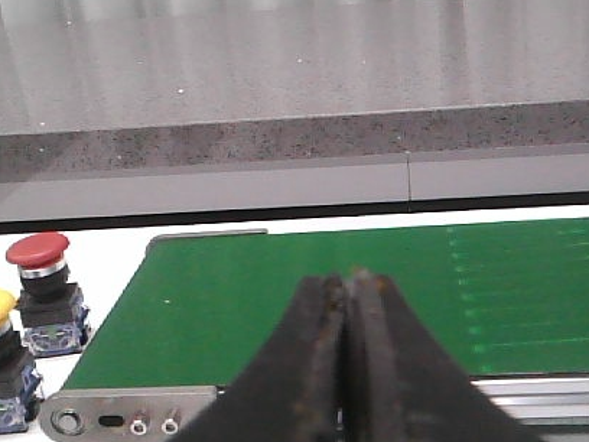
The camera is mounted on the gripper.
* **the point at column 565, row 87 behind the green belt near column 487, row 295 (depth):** 9.1 in
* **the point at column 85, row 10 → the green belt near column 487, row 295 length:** 32.9 in
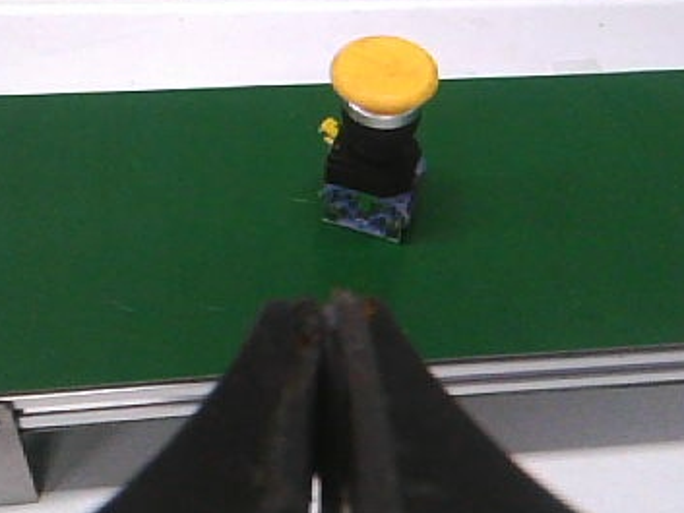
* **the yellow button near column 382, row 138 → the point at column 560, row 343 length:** 3.8 in
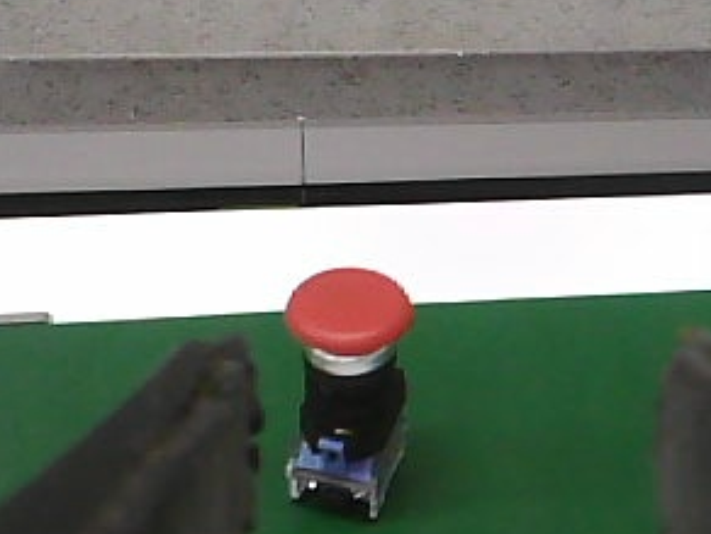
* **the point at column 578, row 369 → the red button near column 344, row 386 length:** 4.6 in
